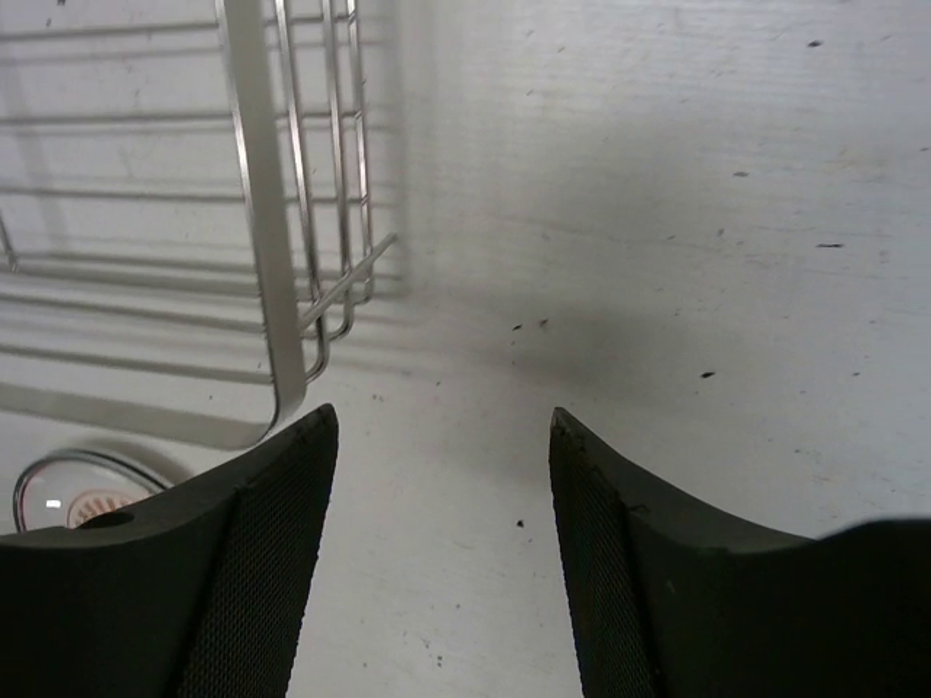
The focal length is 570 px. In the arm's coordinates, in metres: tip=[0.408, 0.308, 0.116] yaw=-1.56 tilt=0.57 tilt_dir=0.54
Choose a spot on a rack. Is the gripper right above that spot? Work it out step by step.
Rack: at (69, 279)
Where the gripper would land: (525, 309)
Offset right in the image ≈ -0.251 m
Offset up in the image ≈ -0.007 m, after correcting for the viewing angle (in raw pixels, the point is above the landing spot)
Image right, in the arm's axes = (cos(yaw), sin(yaw)) = (cos(-1.56), sin(-1.56)) = (0.011, -1.000)
Image up, in the arm's axes = (-sin(yaw), cos(yaw)) = (1.000, 0.011)
Move = offset right × image right + offset up × image up = -0.251 × (0.011, -1.000) + (-0.007) × (1.000, 0.011) = (-0.010, 0.251) m
Goal = tip + move = (0.408, 0.308) + (-0.010, 0.251) = (0.398, 0.559) m
Distance to move = √((-0.010)² + 0.251²) = 0.251 m
Lined up (within 0.02 m)? 0.251 ≥ 0.02, so no
